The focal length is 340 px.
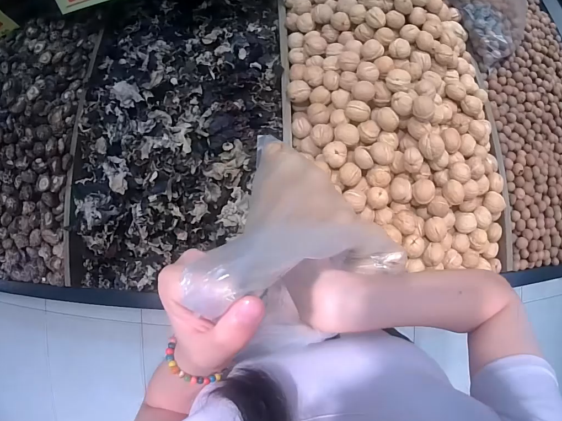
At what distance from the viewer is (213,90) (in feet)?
1.779

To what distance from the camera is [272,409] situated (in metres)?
0.196

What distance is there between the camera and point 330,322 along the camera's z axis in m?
0.276

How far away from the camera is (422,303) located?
0.288 m

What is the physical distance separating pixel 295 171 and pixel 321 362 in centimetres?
19.8

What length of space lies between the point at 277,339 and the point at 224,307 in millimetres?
87

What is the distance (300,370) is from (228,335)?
0.136m

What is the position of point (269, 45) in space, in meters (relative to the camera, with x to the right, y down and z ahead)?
(-0.020, -0.305, 0.574)

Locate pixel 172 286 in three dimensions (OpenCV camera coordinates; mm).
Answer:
(-57, 40, 170)

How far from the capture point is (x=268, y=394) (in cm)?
20.8

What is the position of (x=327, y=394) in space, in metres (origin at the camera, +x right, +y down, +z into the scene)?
(0.037, 0.143, 0.234)

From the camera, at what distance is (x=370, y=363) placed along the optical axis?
25.9 cm

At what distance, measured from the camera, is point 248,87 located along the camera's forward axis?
55.8cm

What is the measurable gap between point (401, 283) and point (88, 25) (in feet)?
2.660

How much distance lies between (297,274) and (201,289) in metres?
0.158

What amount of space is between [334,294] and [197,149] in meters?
0.358

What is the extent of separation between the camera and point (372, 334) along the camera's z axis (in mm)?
294

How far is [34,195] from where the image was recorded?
1.758 ft
